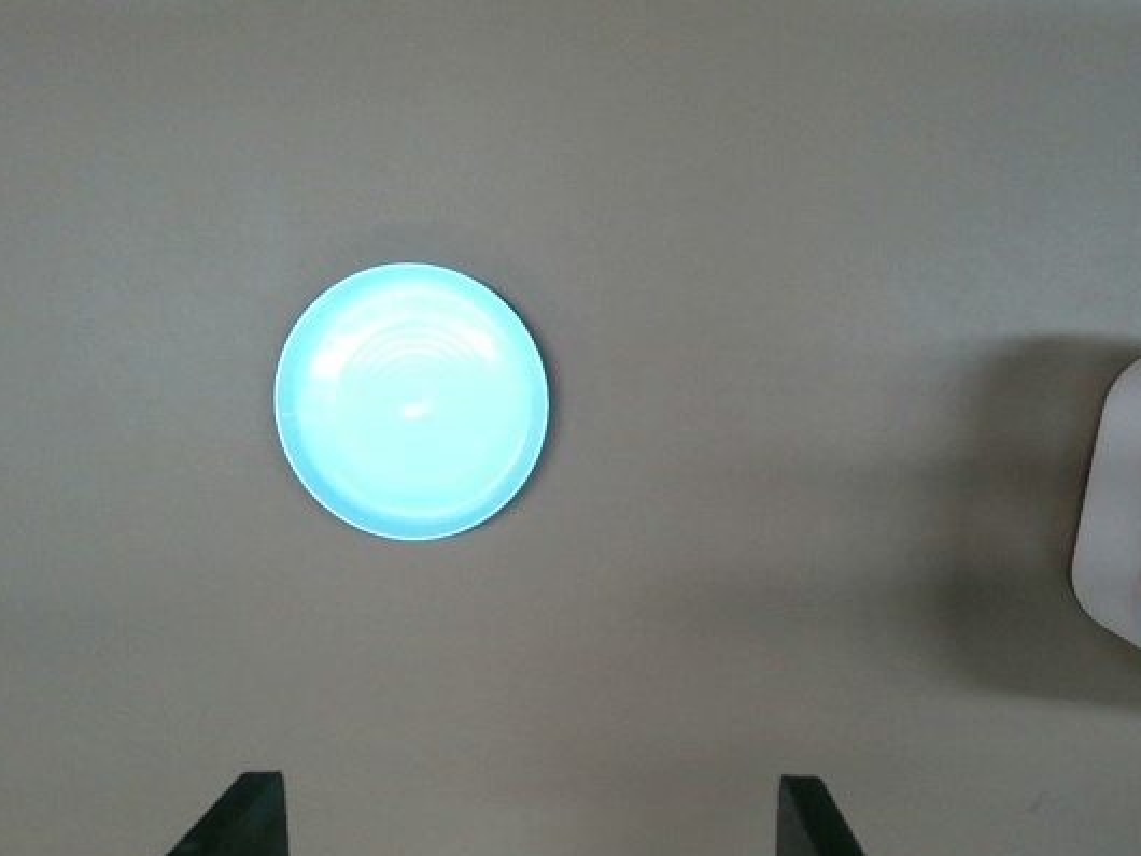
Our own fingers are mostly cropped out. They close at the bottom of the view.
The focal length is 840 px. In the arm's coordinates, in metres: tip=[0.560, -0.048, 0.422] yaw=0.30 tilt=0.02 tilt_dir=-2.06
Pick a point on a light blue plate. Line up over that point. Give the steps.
Light blue plate: pixel (412, 390)
Spot straight below the gripper: (578, 535)
Gap right in the image ≈ -0.112 m
Gap up in the image ≈ 0.104 m
Image right, in the arm's axes = (cos(yaw), sin(yaw)) = (cos(0.30), sin(0.30)) = (0.955, 0.296)
Image up, in the arm's axes = (-sin(yaw), cos(yaw)) = (-0.296, 0.955)
Move = gap right × image right + gap up × image up = -0.112 × (0.955, 0.296) + 0.104 × (-0.296, 0.955) = (-0.138, 0.066) m
New position = tip + move = (0.560, -0.048) + (-0.138, 0.066) = (0.422, 0.018) m
Length of the move = √((-0.138)² + 0.066²) = 0.153 m
Lined up to begin with (within 0.02 m)? 0.153 ≥ 0.02, so no
